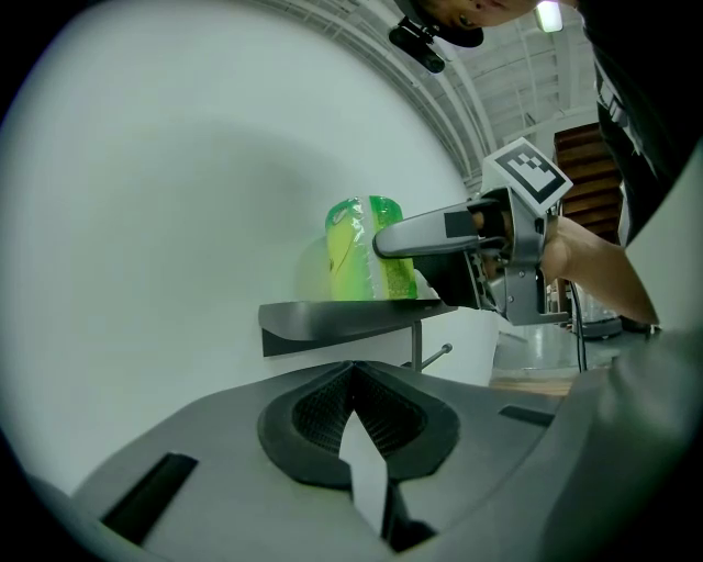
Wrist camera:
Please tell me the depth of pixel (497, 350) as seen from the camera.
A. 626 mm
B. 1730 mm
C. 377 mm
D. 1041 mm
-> B.
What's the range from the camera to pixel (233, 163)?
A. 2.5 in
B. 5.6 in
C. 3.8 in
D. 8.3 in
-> B.
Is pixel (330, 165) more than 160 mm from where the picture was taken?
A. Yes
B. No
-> A.
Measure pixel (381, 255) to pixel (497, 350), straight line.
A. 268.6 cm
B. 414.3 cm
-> A.
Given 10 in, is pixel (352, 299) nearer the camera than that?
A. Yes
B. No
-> A.
